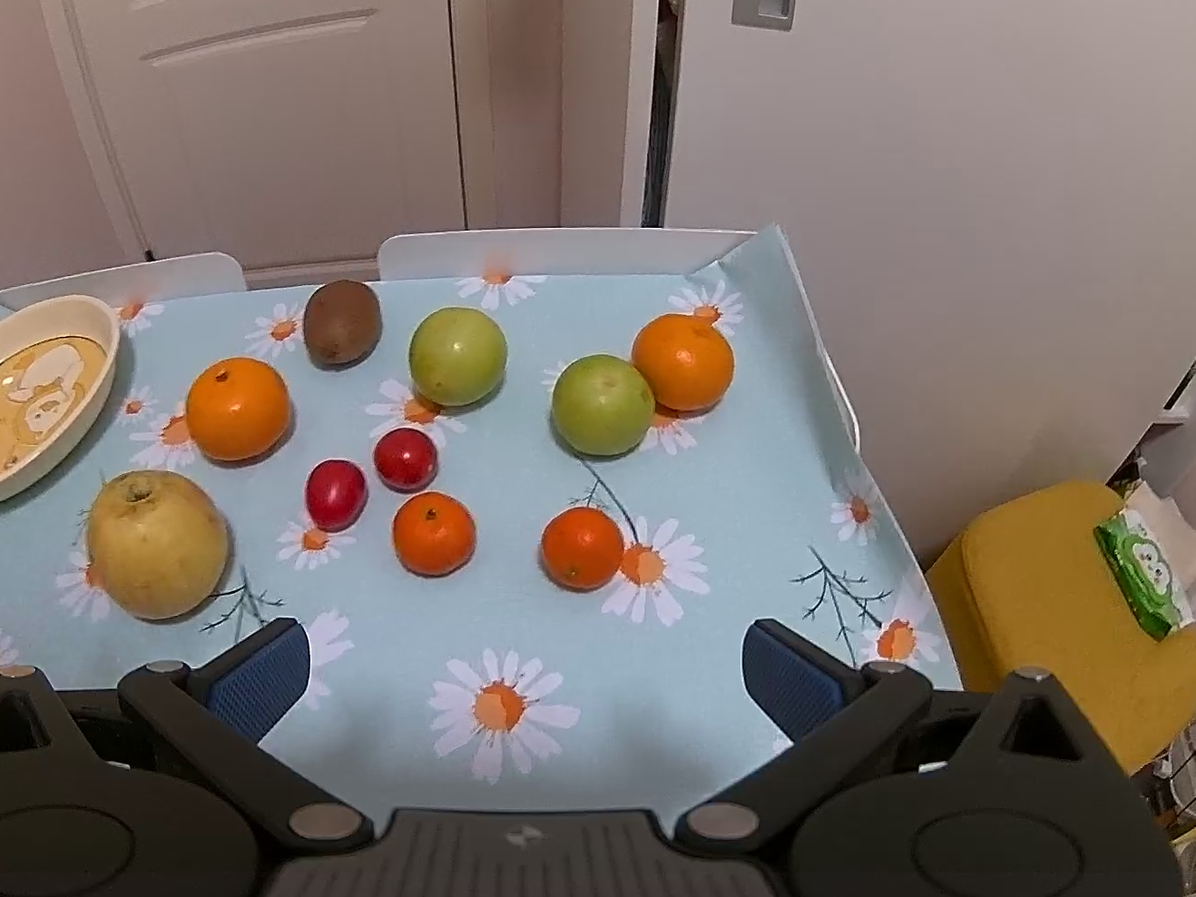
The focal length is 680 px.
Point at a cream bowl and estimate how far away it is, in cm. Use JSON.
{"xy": [45, 408], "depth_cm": 39.6}
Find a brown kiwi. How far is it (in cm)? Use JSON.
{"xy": [342, 314], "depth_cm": 40.2}
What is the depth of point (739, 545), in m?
0.329
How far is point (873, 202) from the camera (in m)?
0.486
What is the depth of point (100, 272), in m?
0.443
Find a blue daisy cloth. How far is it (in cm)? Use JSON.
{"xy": [478, 686], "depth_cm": 28.8}
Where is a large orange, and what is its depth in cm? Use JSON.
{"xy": [685, 359], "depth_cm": 35.8}
